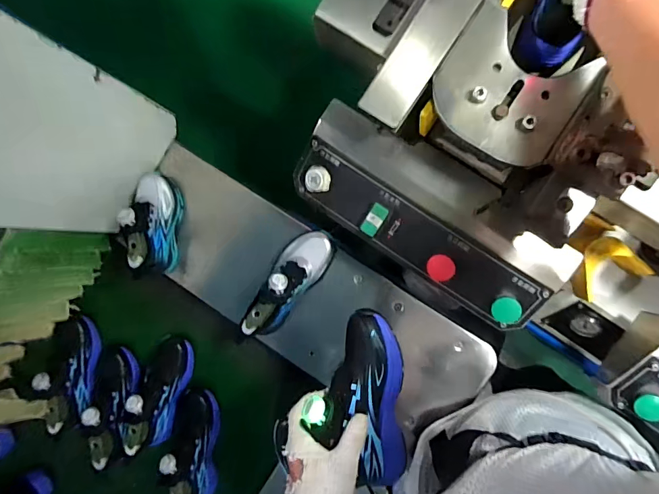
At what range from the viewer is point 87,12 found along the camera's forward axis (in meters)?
1.80

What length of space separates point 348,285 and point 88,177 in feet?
1.72

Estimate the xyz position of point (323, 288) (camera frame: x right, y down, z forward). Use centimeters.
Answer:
(-1.0, 8.2, 79.7)

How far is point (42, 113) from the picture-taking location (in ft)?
1.95

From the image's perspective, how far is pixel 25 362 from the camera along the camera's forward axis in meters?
0.81

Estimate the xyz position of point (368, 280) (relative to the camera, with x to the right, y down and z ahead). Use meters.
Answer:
(0.080, 0.067, 0.799)

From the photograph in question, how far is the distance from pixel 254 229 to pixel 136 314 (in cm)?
34.2

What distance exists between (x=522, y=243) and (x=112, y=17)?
2.02 meters

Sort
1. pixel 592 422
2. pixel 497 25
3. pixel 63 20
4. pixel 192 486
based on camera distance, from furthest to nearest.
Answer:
pixel 63 20 → pixel 192 486 → pixel 592 422 → pixel 497 25

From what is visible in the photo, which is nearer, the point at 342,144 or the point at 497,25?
the point at 497,25

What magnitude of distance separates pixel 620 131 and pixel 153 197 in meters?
0.73

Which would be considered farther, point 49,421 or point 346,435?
point 49,421

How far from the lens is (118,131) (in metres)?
0.72

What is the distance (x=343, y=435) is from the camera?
1.571 ft

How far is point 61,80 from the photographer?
571mm

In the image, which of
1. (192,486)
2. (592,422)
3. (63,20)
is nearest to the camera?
(592,422)

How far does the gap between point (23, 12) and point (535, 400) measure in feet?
7.63

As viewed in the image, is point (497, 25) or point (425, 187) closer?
point (497, 25)

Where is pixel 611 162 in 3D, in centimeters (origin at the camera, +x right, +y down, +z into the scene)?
(27.7, -8.2, 38.7)

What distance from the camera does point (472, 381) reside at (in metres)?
0.74

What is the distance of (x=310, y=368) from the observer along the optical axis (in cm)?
77.8

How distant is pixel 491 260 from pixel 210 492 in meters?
0.72

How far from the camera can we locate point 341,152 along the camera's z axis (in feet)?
1.98
